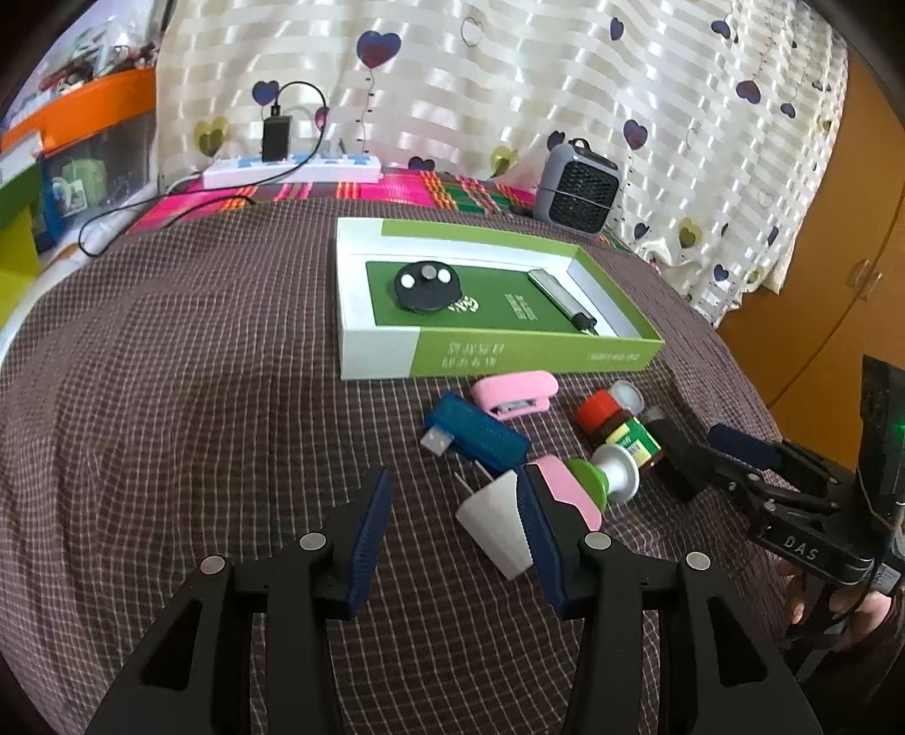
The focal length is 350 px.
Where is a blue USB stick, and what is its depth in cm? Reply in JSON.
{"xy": [475, 436], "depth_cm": 16.8}
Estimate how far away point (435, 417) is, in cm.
17.0
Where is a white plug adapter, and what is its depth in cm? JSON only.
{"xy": [495, 526], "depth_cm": 13.5}
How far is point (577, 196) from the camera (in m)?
0.403
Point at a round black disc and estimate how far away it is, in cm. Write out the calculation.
Pixel: (422, 285)
Edges: (394, 289), (460, 284)
Apparent size = √((460 − 394)² + (289 − 284)²) = 66 px
True size ≈ 4.6 cm
Distance from the camera = focal length × true size / apparent size = 350 × 4.6 / 66 = 24.4 cm
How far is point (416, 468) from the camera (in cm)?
16.3
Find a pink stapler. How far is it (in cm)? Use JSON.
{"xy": [515, 392], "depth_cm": 18.6}
